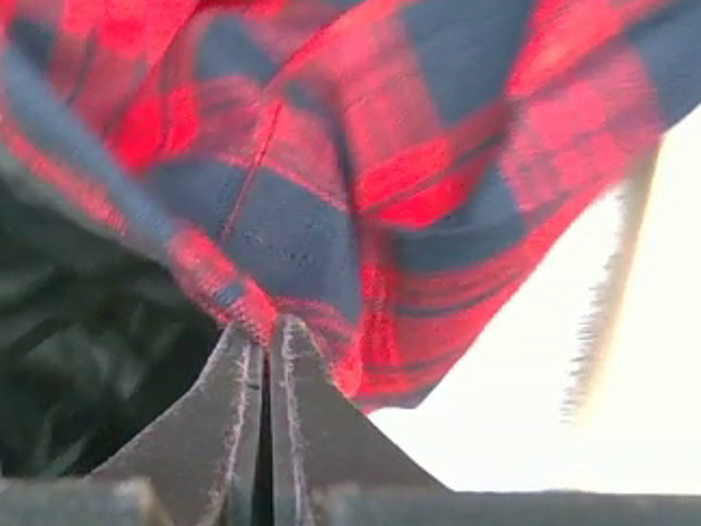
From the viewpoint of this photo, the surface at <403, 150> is 10.3 in away.
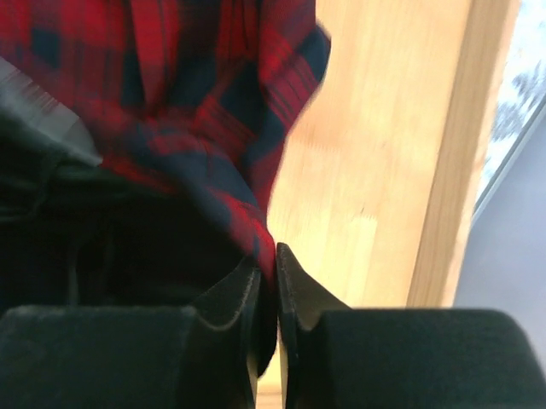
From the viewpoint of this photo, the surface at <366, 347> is 1.5 in away.
